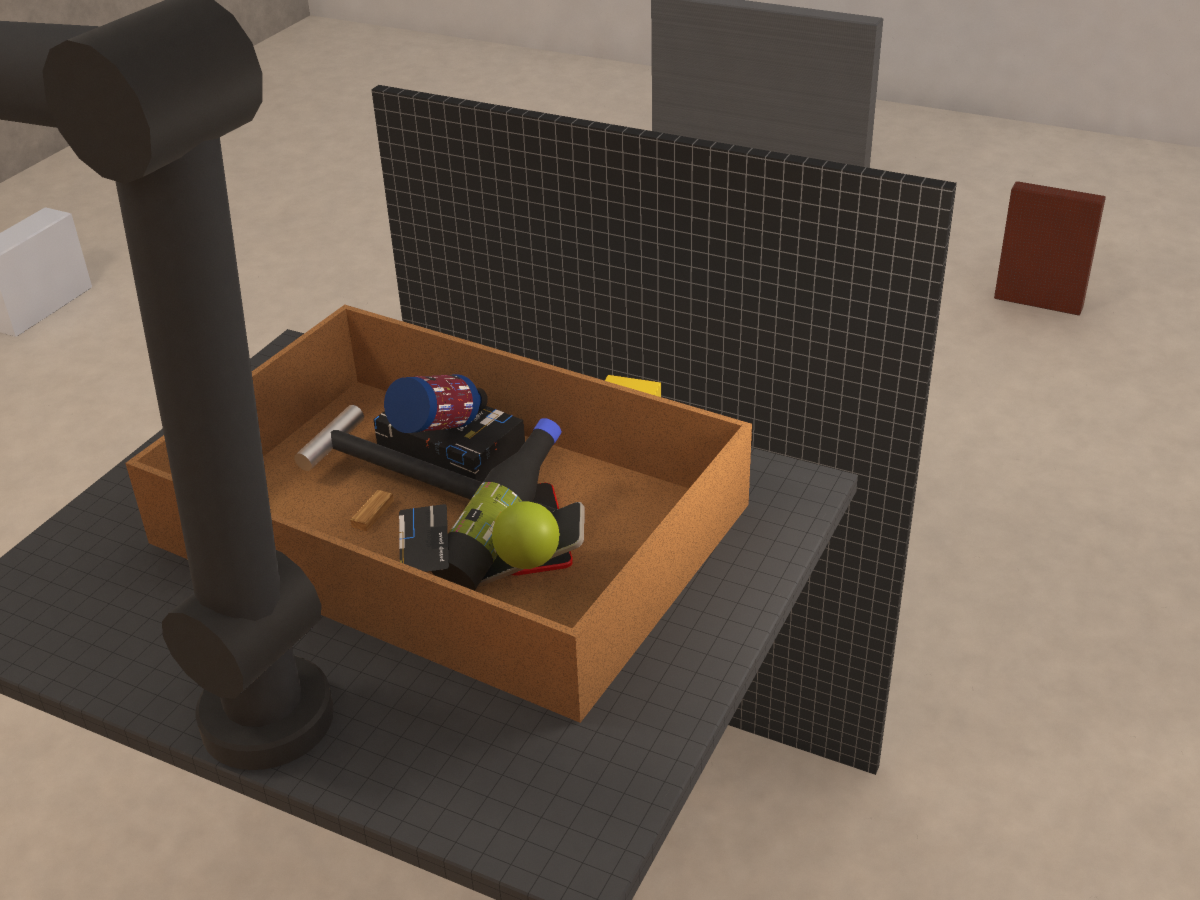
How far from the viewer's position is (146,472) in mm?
1570

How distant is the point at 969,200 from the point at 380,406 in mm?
2845

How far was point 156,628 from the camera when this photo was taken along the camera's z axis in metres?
1.534

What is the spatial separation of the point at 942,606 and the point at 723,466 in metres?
1.375

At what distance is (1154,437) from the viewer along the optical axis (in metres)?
3.224

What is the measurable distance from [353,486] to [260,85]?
785 millimetres

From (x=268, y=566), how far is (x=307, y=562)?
0.233 metres

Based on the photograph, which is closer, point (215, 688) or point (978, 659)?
point (215, 688)

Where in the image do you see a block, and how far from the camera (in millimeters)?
(372, 510), 1664 millimeters

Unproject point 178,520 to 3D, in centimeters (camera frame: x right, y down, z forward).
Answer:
(-48.5, 8.1, 159.1)

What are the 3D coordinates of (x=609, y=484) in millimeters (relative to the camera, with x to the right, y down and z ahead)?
(12, 43, 1714)

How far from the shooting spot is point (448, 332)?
2.319 meters

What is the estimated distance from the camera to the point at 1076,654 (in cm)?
266.8

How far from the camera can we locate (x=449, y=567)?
59.95 inches

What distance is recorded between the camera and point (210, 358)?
1.097m

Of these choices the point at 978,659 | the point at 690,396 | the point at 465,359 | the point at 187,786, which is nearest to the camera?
the point at 465,359

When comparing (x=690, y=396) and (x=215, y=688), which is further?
(x=690, y=396)

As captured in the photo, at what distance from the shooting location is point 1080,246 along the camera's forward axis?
3558 millimetres

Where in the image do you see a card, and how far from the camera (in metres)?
[424, 538], 1.534 metres
